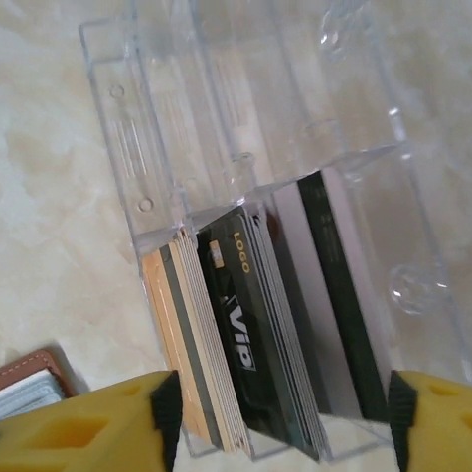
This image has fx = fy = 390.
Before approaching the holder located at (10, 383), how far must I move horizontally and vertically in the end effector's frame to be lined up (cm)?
12.4 cm left, 6.1 cm down
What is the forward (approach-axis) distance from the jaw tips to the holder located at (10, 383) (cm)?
about 6.2 cm
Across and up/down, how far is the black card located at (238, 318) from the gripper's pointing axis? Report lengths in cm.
1.8 cm left, 2.0 cm down
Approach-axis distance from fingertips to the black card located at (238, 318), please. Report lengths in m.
about 0.055 m
